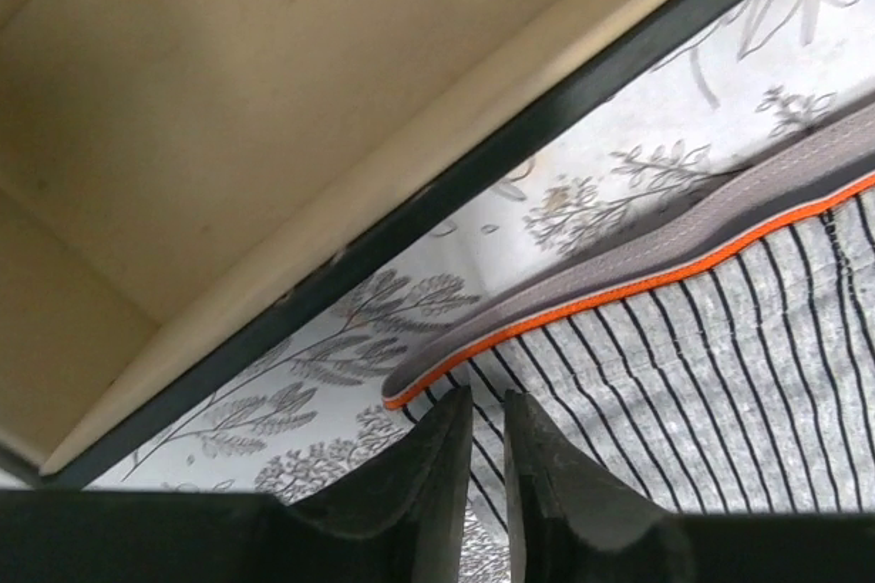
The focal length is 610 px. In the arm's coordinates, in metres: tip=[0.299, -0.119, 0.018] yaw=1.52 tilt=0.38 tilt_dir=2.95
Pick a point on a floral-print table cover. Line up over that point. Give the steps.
Floral-print table cover: pixel (821, 41)
Going straight down, the gripper lands at: (480, 389)
Offset right in the image ≈ 0.067 m
Offset up in the image ≈ 0.081 m
Image right, in the arm's axes = (cos(yaw), sin(yaw)) = (cos(1.52), sin(1.52)) = (0.051, 0.999)
Image up, in the arm's axes = (-sin(yaw), cos(yaw)) = (-0.999, 0.051)
Move = offset right * image right + offset up * image up = 0.067 * (0.051, 0.999) + 0.081 * (-0.999, 0.051) = (-0.078, 0.071) m
New position = tip + move = (0.299, -0.119) + (-0.078, 0.071) = (0.221, -0.048) m
Length of the move = sqrt((-0.078)^2 + 0.071^2) = 0.105 m
Lined up already (within 0.02 m)? 0.105 >= 0.02, so no
